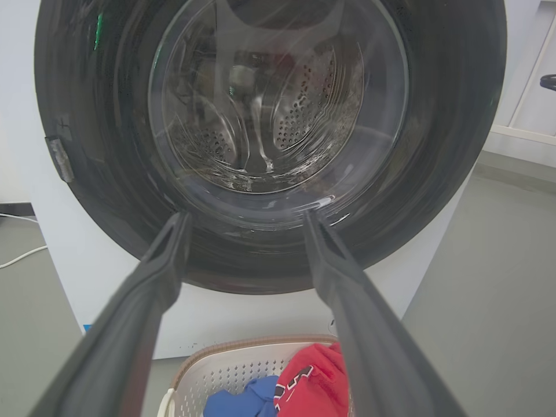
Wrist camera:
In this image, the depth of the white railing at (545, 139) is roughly 144.7 cm.
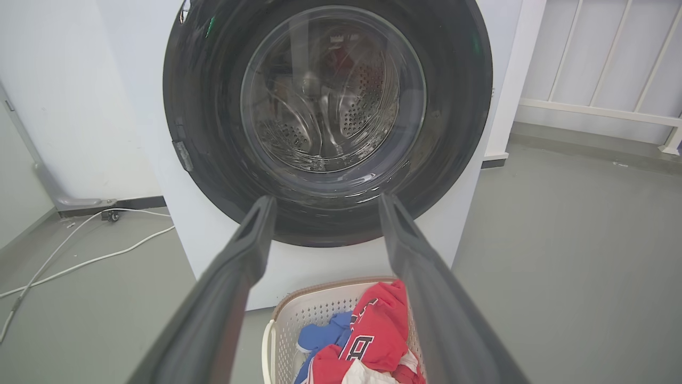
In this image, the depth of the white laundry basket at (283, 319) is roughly 49.3 cm.
